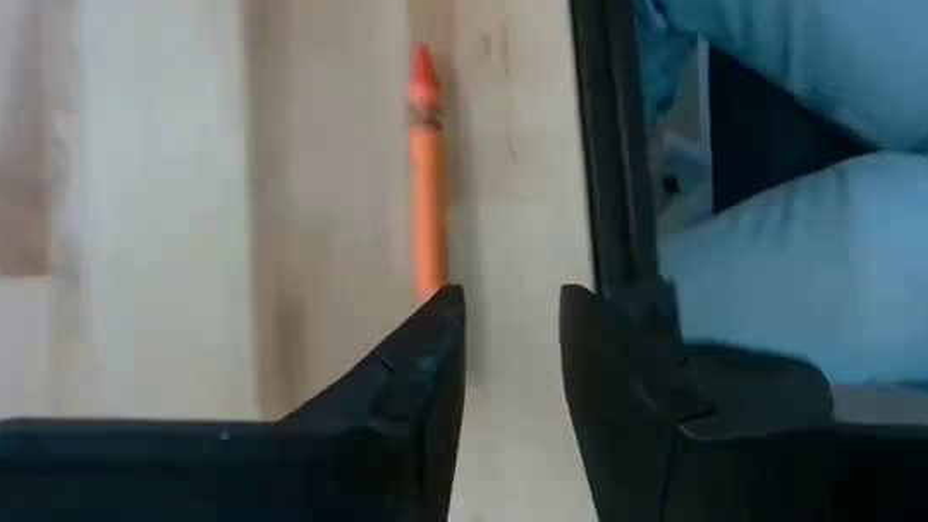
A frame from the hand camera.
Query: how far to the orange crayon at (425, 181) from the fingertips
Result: Close to 0.051 m.
